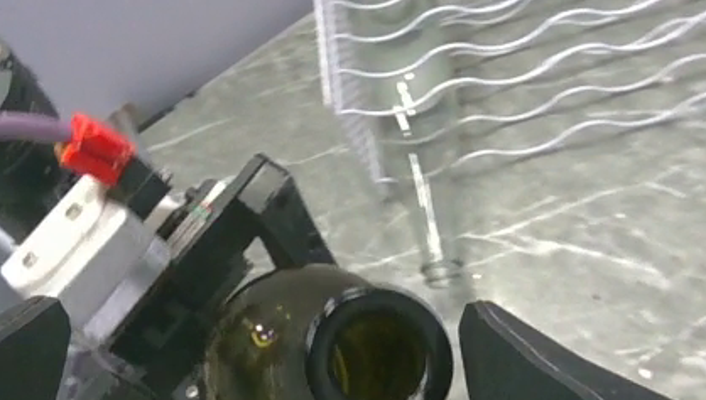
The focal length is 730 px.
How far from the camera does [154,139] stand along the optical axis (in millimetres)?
816

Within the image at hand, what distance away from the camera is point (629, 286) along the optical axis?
1.858ft

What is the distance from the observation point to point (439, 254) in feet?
2.052

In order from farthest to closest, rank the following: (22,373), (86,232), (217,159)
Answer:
(217,159), (86,232), (22,373)

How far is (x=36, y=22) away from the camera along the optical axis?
0.719m

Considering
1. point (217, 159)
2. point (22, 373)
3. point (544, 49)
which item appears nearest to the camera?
point (22, 373)

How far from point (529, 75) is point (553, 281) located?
20.7cm

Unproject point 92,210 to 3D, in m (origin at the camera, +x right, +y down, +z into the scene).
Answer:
(-0.082, 0.003, 0.223)

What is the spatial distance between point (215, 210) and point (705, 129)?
1.553ft

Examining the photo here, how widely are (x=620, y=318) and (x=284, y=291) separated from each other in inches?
16.01

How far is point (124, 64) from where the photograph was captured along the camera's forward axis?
2.642 feet

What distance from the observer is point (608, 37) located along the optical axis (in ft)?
2.257

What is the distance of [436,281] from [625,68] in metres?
0.253

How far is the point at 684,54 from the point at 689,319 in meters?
0.243

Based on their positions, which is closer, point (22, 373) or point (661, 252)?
point (22, 373)

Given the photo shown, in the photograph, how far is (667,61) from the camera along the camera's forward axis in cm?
65.7

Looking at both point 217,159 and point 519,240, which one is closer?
point 519,240

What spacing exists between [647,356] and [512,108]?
0.251 m

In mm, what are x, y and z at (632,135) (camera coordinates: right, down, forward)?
(229, -53, 630)

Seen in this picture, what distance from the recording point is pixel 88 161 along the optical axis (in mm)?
223

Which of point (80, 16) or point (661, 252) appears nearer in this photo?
point (661, 252)

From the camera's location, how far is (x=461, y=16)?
75.6 cm

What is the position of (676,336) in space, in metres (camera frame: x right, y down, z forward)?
(0.227, 0.097, 0.537)
